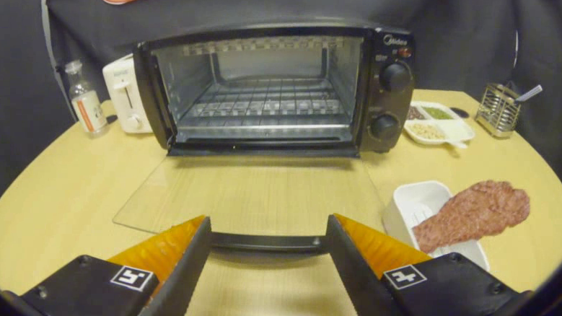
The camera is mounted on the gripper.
**what depth is the white tray at (423, 213) at**
20.7 cm

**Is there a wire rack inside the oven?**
Yes, there is.

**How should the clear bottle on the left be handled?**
Grip it gently and keep it upright.

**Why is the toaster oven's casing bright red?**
It is not red; it is black.

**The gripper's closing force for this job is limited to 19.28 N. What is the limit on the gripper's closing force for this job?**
The gripper's closing force is limited to 19.28 N.

**Of the spot at (313, 116) and the spot at (210, 47), which lies nearer to the camera?**
the spot at (210, 47)

